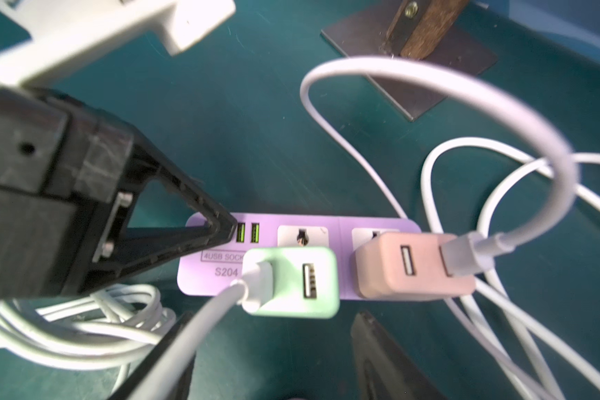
From the camera's viewpoint, does the dull metal plate at (x=466, y=57) sit closer or farther than the purple strip at (x=337, y=235)?
Farther.
When the green charger at (x=288, y=285) is moved over to the wooden trunk at (x=420, y=25), does it end up farther from the camera or closer to it?
Farther.
Relative to where the wooden trunk at (x=420, y=25) is in the frame, is the green charger at (x=288, y=285) up or down?
Down.
In the picture, would the green charger at (x=288, y=285) be moved right or left to get to the dull metal plate at (x=466, y=57)?
Right.
Quick one: in the image, is the wooden trunk at (x=420, y=25) right of the green charger at (x=288, y=285) or left of it?
Right.
From the camera's view, to reach the dull metal plate at (x=466, y=57), which way must the purple strip at (x=337, y=235) travel horizontally?
Right.
